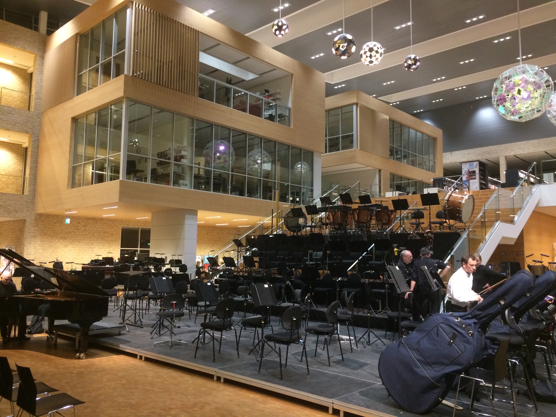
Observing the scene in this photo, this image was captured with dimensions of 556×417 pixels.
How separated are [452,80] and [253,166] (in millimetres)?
15164

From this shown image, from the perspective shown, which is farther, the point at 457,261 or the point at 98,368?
the point at 457,261

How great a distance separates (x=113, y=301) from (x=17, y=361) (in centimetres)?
721

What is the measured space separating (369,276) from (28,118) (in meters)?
15.4

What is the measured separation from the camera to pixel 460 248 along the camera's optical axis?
9.15 meters

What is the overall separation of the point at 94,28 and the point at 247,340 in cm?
1398

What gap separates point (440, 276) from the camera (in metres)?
8.42

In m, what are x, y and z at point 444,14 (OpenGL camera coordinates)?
(7.03, 8.19, -18.52)

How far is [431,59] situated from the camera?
886 inches

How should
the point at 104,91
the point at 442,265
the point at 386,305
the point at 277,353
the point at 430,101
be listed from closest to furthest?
the point at 277,353 → the point at 442,265 → the point at 386,305 → the point at 104,91 → the point at 430,101

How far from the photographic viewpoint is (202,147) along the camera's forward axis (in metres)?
17.0

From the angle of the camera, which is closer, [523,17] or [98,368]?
[98,368]

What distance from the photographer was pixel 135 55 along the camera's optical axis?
1501 centimetres

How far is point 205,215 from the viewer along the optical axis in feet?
59.7

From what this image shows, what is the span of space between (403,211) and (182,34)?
34.0ft

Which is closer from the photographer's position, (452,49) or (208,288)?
(208,288)

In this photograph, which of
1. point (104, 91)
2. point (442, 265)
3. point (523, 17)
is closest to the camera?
point (442, 265)

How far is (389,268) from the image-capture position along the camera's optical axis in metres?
6.91

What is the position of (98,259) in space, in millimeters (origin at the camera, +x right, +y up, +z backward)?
(-7594, -2142, -18547)

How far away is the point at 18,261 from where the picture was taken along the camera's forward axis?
779 centimetres

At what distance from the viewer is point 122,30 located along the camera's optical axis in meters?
15.4

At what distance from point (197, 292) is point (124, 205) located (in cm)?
779

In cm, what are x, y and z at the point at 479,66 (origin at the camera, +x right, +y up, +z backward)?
(1089, 768, -2367)
